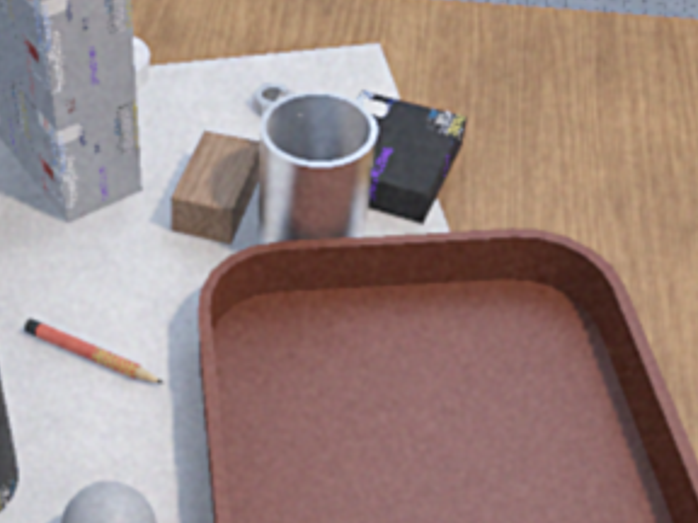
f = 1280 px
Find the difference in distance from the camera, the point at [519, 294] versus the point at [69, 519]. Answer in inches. Around 7.3 inches.
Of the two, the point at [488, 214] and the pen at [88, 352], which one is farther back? The point at [488, 214].
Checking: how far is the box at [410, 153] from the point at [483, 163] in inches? Around 2.6 inches.
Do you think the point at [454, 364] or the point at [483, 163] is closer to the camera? The point at [454, 364].
